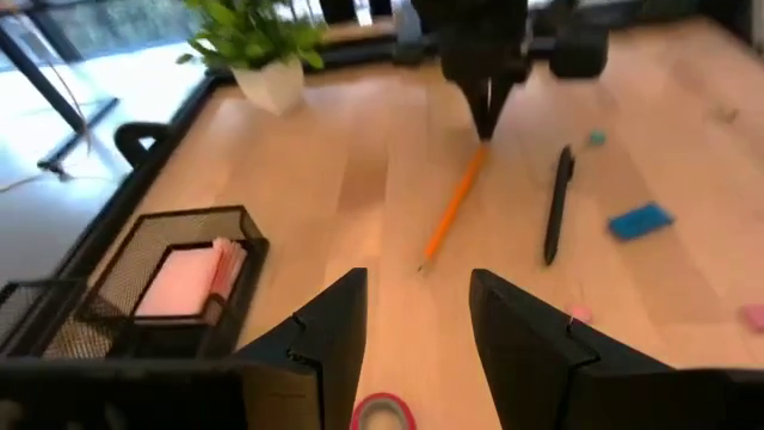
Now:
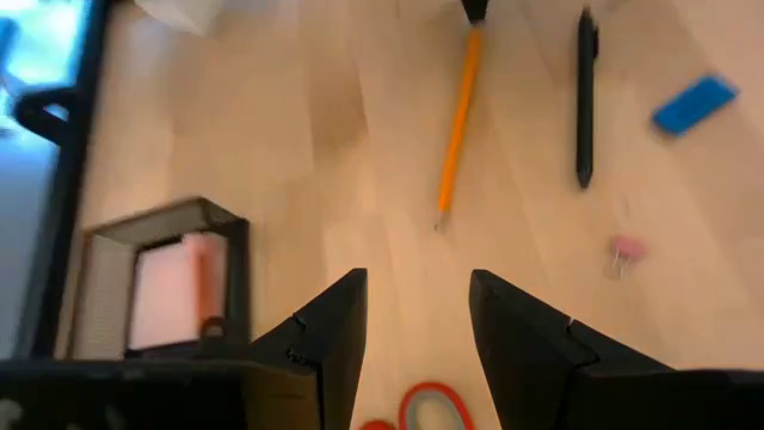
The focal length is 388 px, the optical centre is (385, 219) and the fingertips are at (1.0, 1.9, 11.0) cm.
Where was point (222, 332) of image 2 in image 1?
[221, 312]
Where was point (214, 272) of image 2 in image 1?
[227, 272]
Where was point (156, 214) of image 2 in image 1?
[201, 213]
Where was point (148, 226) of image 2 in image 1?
[190, 221]
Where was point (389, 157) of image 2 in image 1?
[397, 217]
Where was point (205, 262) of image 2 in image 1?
[224, 260]
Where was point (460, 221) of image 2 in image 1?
[441, 272]
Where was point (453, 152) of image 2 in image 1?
[446, 219]
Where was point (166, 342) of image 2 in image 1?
[171, 314]
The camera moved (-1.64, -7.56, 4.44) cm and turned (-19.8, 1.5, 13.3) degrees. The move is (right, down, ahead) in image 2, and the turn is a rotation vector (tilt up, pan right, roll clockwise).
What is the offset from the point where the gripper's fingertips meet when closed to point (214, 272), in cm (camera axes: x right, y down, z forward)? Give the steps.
In image 1: (227, 272)
Lens distortion: small
Corrected for the turn = (227, 272) rotated by (19.8, -1.5, -13.3) degrees = (217, 174)
Disparity in y = 174 - 272 = -98 px
Pixels from centre = 174 - 219 = -45 px
Depth = (focal length * move down - pixels from centre * move ahead) / disparity = (388 * (-7.56) - (-45) * 4.44) / (-98) = (-2933.28 - (-199.8)) / (-98) = -2733.48 / (-98) = 27.9 cm
Right of the camera = (x - centre x) * depth / focal length = (214 - 385) * 27.9 / 388 = -12.3 cm
Down from the camera = (y - centre y) * depth / focal length = (272 - 219) * 27.9 / 388 = 3.8 cm
Offset = (right, down, depth) - fingertips = (-12.3, 3.8, 27.9) - (1.0, 1.9, 11.0) = (-13.3, 1.9, 16.9) cm
Between the fingers? no
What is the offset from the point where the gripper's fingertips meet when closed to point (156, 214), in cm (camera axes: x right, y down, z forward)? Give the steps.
In image 1: (201, 213)
Lens distortion: small
Corrected for the turn = (201, 213) rotated by (19.8, -1.5, -13.3) degrees = (167, 121)
Disparity in y = 121 - 214 = -93 px
Pixels from centre = 121 - 219 = -98 px
Depth = (focal length * move down - pixels from centre * move ahead) / disparity = (388 * (-7.56) - (-98) * 4.44) / (-93) = (-2933.28 - (-435.12)) / (-93) = -2498.16 / (-93) = 26.9 cm
Right of the camera = (x - centre x) * depth / focal length = (156 - 385) * 26.9 / 388 = -15.9 cm
Down from the camera = (y - centre y) * depth / focal length = (214 - 219) * 26.9 / 388 = -0.3 cm
Offset = (right, down, depth) - fingertips = (-15.9, -0.3, 26.9) - (1.0, 1.9, 11.0) = (-16.9, -2.2, 15.9) cm
Between the fingers? no
